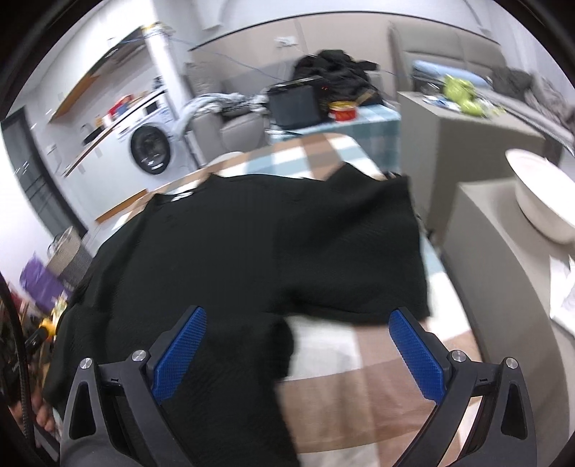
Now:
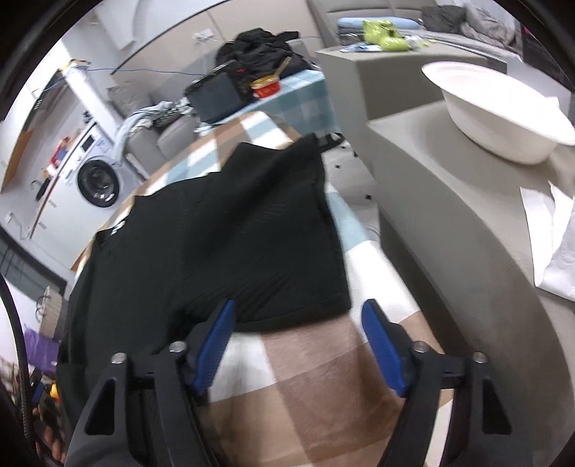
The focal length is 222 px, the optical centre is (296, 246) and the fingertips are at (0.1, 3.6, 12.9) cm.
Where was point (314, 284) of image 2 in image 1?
[403, 295]
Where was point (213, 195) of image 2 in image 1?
[315, 199]
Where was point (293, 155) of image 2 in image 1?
[391, 189]
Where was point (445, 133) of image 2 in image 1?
[510, 207]
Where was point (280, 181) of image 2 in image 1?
[382, 208]
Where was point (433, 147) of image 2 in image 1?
[502, 217]
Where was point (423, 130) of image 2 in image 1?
[497, 201]
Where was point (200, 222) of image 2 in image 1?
[302, 219]
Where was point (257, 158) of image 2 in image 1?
[360, 181]
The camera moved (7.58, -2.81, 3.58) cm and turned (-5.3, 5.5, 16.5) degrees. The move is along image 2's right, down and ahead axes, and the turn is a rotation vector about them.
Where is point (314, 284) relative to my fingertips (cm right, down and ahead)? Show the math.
In image 1: (403, 295)
Lens distortion: too large to triangulate
Depth ≈ 16.3 cm
Right of the camera = (x - centre x) * depth / focal length = (314 - 296) * 16.3 / 222 = 1.3 cm
Down from the camera = (y - centre y) * depth / focal length = (284 - 246) * 16.3 / 222 = 2.8 cm
Offset = (right, down, depth) - fingertips = (1.3, 2.8, 16.3) - (0.1, 3.6, 12.9) = (1.2, -0.8, 3.4) cm
Between the fingers? no
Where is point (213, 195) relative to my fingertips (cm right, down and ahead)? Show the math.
In image 1: (315, 199)
Lens distortion: too large to triangulate
Depth ≈ 24.6 cm
Right of the camera ≈ -9.9 cm
Down from the camera ≈ -6.0 cm
Offset = (right, down, depth) - fingertips = (-9.9, -6.0, 24.6) - (0.1, 3.6, 12.9) = (-10.0, -9.6, 11.7) cm
Between the fingers? no
